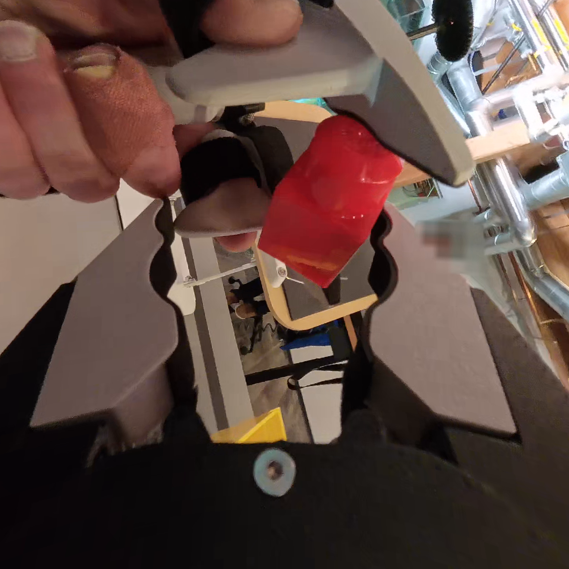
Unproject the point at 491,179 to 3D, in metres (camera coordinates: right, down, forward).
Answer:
(1.802, -0.959, 2.996)

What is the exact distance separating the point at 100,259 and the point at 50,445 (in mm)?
50

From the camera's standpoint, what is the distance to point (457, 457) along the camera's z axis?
0.06m

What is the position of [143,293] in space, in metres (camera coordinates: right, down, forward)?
(-0.035, 0.001, 0.085)

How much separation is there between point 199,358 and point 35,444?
1.692 feet

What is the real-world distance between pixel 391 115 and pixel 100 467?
0.09 metres

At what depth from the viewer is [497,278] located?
448.3 centimetres

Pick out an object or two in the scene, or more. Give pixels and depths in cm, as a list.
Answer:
- block (325,209): 10.5 cm

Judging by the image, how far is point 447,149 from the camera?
0.07 m

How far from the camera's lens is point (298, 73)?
0.07 m

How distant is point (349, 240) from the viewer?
10.9 centimetres

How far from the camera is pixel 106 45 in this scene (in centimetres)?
9.0

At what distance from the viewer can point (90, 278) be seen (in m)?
0.09

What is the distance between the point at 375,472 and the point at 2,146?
0.12m

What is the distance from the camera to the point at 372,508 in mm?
52
